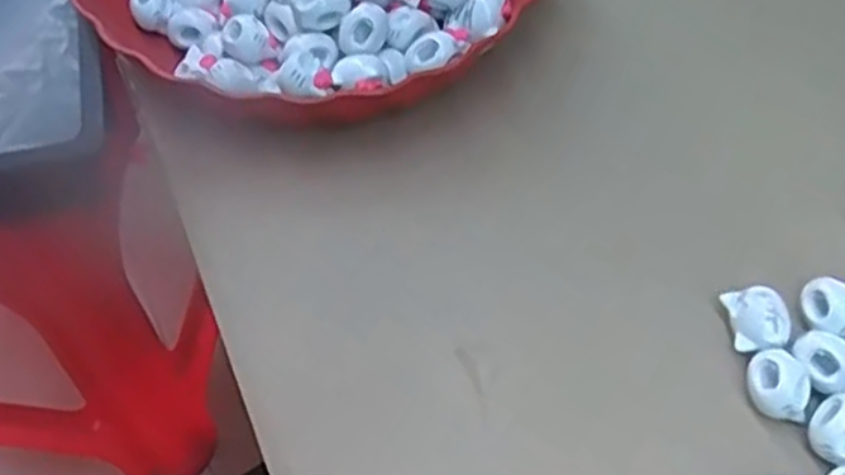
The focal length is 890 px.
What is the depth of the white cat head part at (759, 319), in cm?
35.5
